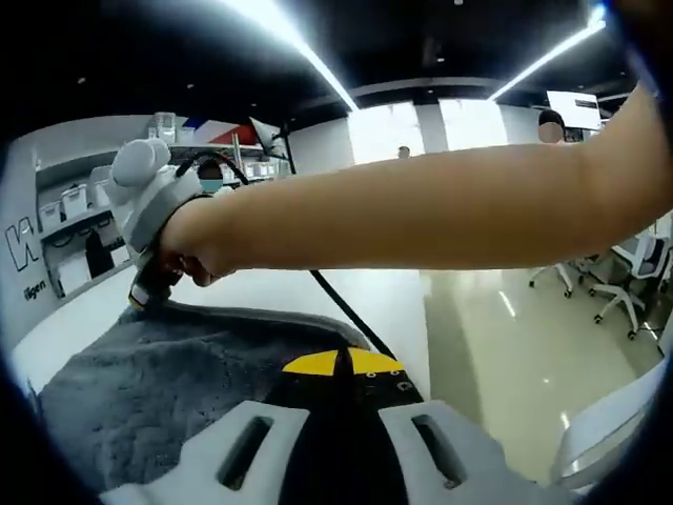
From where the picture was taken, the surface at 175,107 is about two hundred nine centimetres away.
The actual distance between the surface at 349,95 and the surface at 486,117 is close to three hundred thirty-eight centimetres.
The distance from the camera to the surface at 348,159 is five hundred one centimetres.
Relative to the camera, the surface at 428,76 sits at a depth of three hundred forty centimetres.
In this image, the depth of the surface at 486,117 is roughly three hundred eighty-five centimetres.
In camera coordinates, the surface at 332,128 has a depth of four hundred eighty-six centimetres.
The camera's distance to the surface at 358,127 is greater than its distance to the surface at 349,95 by seventy-three centimetres.
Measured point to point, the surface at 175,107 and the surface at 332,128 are three hundred sixty-nine centimetres apart.
